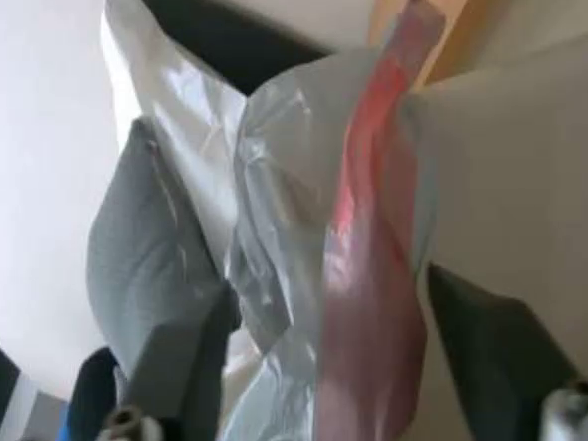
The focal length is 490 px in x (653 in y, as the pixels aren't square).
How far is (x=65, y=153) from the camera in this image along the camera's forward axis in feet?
3.85

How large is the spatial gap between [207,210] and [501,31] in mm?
553

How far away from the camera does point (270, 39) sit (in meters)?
0.84

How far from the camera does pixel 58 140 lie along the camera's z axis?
1.14m

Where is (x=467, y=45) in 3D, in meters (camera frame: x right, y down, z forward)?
(0.121, -0.091, 0.344)

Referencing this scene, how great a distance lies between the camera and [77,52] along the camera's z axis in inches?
37.68

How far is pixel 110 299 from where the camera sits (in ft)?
2.61

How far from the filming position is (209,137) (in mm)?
796

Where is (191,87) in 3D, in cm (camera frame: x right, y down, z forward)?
(-16.6, -16.0, 79.6)

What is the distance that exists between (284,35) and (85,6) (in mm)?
362

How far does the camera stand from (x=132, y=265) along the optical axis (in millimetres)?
770

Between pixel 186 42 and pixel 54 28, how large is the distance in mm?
296

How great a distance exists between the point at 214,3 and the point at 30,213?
0.87m

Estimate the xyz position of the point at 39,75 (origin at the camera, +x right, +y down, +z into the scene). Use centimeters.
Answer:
(-52.9, -22.5, 102.1)

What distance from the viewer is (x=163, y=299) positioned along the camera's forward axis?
74.6 centimetres

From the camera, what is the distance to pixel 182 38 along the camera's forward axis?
0.83m
